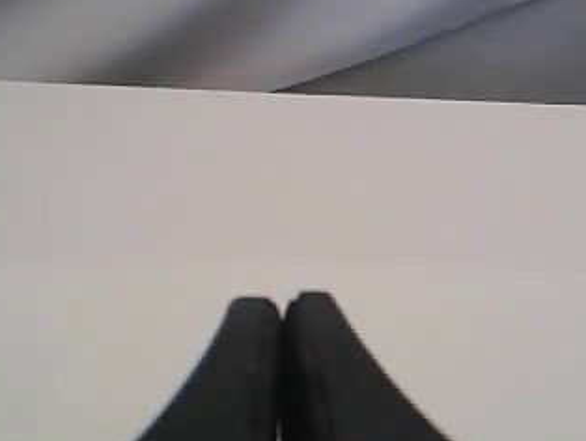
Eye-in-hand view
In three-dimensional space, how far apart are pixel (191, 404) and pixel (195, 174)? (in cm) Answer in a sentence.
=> Pixel (195, 174) lies at a distance from pixel (191, 404) of about 50.9 cm.
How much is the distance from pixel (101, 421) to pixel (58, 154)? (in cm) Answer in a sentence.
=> distance from pixel (101, 421) to pixel (58, 154) is roughly 26.4 cm
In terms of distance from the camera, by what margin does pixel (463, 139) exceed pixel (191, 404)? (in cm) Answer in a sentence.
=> The depth offset of pixel (463, 139) relative to pixel (191, 404) is 55.7 cm.
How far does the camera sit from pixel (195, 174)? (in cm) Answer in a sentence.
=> Looking through the camera, pixel (195, 174) is about 59.2 cm away.
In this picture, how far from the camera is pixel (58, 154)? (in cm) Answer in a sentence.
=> The distance from the camera to pixel (58, 154) is 61.5 cm.
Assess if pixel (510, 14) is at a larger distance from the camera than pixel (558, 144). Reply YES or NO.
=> YES
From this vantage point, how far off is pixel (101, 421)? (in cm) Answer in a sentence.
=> Pixel (101, 421) has a depth from the camera of 39.8 cm.
